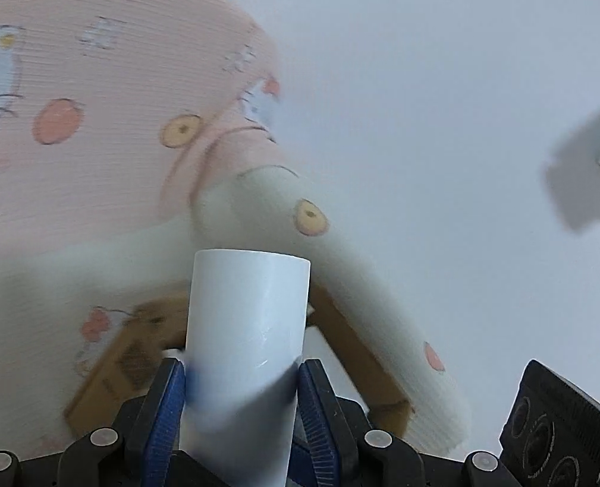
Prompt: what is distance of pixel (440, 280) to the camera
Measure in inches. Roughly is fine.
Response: 22 in

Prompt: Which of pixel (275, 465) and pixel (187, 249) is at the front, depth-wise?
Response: pixel (275, 465)

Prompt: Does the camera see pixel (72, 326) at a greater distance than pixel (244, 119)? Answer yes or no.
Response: no

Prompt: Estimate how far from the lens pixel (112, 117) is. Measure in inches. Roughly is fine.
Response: 17 in

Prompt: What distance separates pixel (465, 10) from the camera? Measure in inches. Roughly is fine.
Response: 21 in

